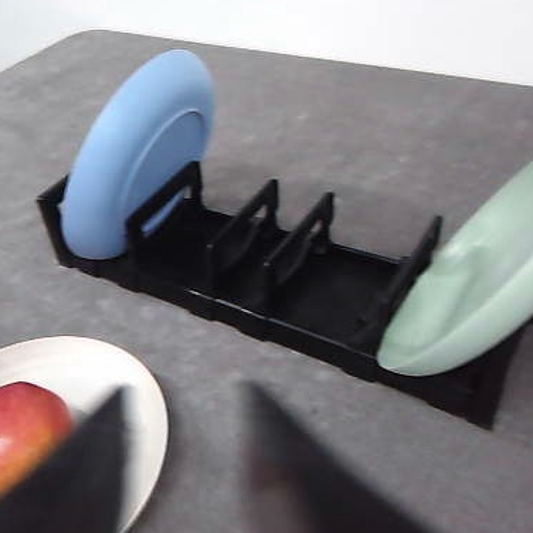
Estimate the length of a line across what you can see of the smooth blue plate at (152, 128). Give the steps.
Actual size ~ 18.4 cm
Edge pixels: (64, 239), (205, 69)
Apparent size = sqrt((205 - 64)**2 + (239 - 69)**2) = 221 px
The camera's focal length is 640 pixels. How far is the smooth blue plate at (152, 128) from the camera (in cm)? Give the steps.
Depth = focal length * actual size / apparent size = 640 * 18.4 / 221 = 53.3 cm
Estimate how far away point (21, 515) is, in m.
0.077
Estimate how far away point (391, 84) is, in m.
0.803
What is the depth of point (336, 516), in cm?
7.6
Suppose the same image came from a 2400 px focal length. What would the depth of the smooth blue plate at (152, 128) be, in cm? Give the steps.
Depth = focal length * actual size / apparent size = 2400 * 18.4 / 221 = 199.8 cm
